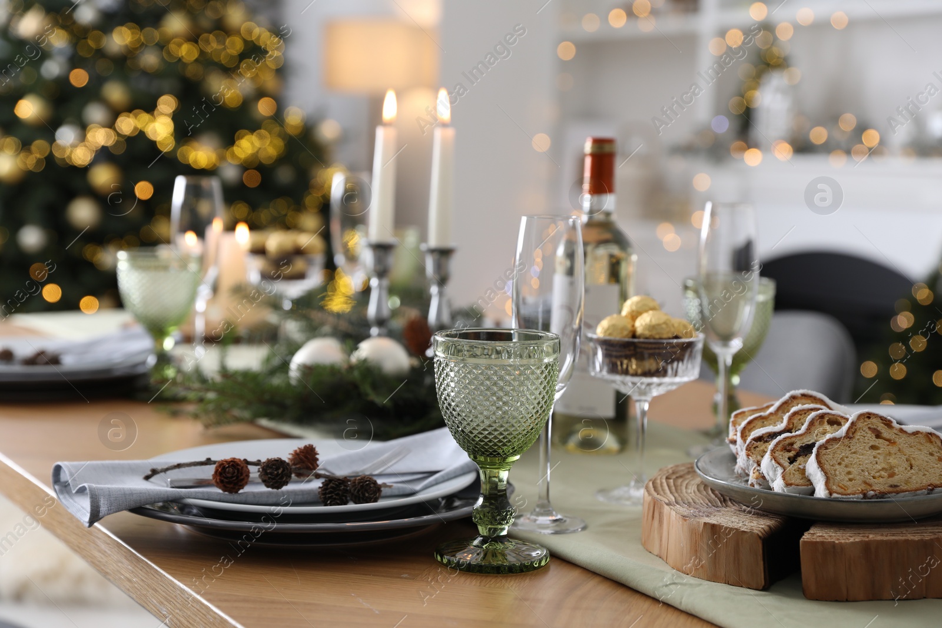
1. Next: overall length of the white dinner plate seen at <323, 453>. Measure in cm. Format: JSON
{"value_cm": 24.5}
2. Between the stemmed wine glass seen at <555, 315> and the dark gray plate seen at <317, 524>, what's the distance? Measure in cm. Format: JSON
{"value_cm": 22.6}
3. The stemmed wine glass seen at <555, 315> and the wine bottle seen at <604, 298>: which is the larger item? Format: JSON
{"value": "wine bottle"}
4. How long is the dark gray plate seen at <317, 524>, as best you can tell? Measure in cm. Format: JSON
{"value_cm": 25.5}
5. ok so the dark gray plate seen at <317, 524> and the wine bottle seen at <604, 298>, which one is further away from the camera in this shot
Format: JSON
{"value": "wine bottle"}
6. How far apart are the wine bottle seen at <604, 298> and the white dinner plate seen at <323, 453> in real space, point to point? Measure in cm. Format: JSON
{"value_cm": 27.6}
